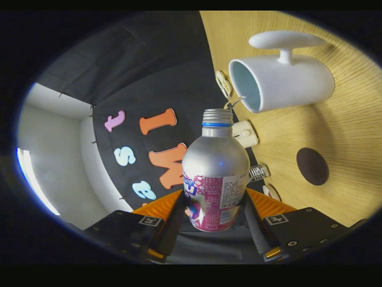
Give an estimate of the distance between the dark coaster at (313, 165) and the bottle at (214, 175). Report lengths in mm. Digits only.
204

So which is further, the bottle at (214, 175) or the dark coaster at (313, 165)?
dark coaster

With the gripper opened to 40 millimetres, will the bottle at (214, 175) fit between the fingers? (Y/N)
N

